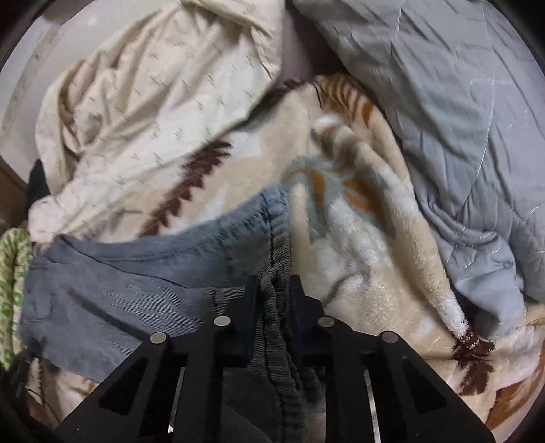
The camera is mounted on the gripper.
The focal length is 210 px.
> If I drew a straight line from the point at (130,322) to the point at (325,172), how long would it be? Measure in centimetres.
25.0 cm
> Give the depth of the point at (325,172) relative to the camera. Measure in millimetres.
190 mm
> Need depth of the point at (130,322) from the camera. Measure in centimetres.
16.6 cm
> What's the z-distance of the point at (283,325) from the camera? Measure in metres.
0.116 m
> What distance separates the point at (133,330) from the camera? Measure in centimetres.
16.2 cm
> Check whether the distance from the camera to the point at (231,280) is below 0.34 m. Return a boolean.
true
